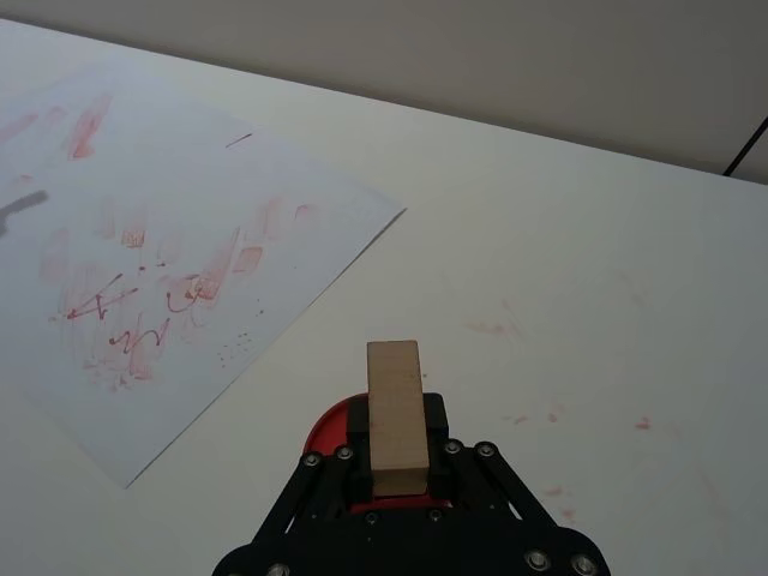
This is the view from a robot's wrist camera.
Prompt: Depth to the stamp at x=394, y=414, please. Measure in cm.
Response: 15.2 centimetres

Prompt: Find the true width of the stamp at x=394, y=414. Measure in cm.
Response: 1.8 centimetres

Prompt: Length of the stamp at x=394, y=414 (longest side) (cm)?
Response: 5.0 centimetres

